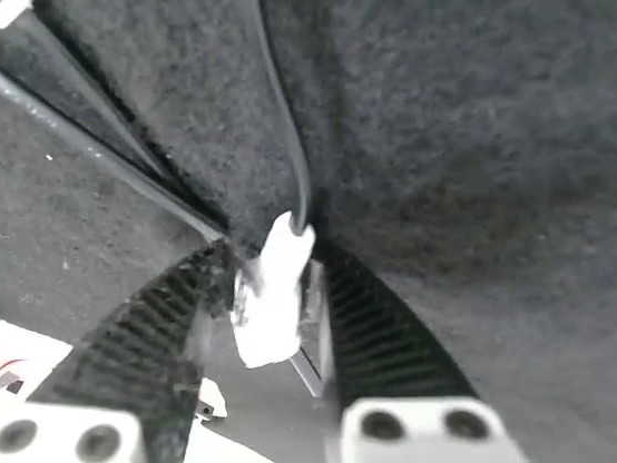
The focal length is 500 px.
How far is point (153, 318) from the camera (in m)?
0.099
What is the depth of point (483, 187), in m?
0.095
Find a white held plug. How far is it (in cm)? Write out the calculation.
Pixel: (273, 307)
Edge pixels: (235, 285), (302, 294)
Apparent size = √((302 - 235)² + (294 - 285)²) = 68 px
Real size ≈ 1.7 cm
Depth = focal length · real size / apparent size = 500 · 1.7 / 68 = 12.5 cm
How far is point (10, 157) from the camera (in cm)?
13.6
